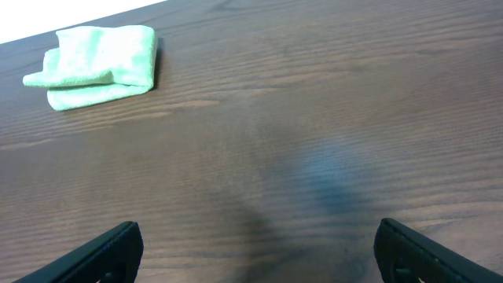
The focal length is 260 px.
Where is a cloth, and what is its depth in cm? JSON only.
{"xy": [98, 67], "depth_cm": 34.2}
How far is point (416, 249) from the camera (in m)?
0.07
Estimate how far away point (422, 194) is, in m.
0.20
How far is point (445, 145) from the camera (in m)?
0.22
